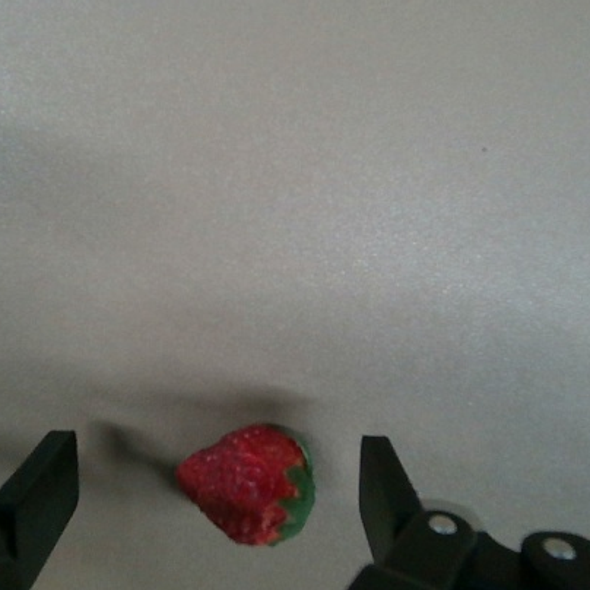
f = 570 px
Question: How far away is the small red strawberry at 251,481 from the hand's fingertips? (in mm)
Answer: around 17 mm

